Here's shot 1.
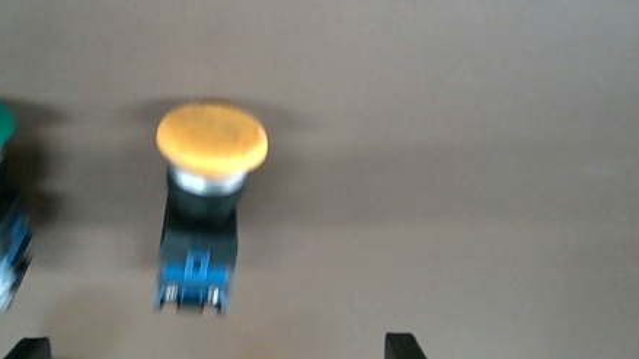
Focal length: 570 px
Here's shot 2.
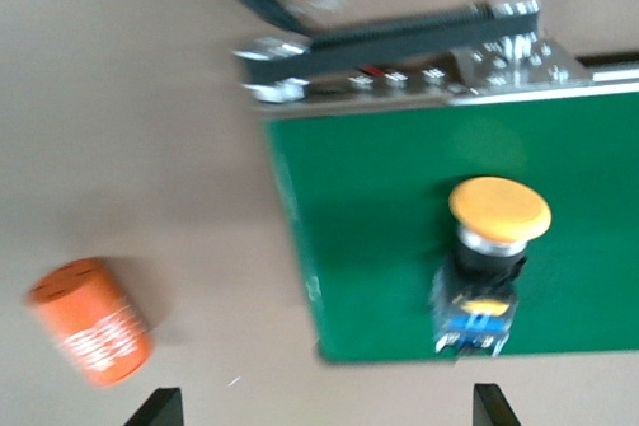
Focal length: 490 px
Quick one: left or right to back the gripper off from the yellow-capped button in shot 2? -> left
